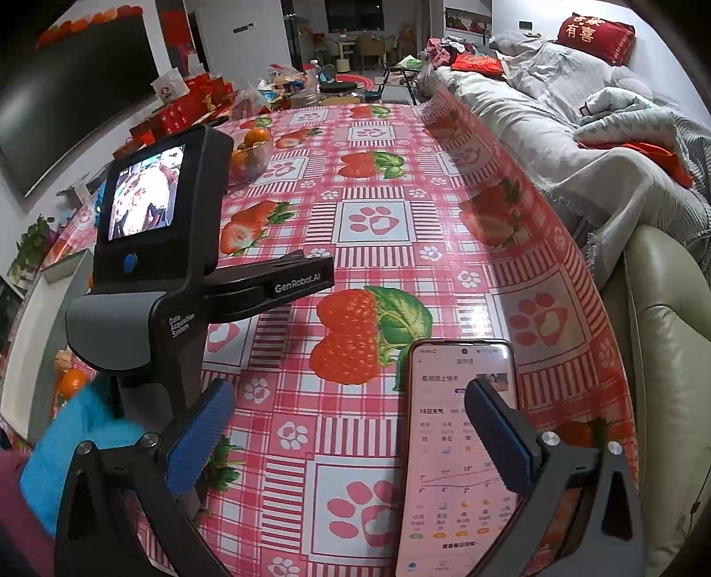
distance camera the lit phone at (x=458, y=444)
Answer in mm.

Maybe 134 millimetres.

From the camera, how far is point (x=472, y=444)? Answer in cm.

13.2 centimetres, roughly.

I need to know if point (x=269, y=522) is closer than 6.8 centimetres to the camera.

nope

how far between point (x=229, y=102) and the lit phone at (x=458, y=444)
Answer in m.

3.008 metres or so.

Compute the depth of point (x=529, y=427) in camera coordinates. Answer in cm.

It's roughly 6.7 centimetres from the lens.

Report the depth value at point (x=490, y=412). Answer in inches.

Somewhere near 3.2 inches.

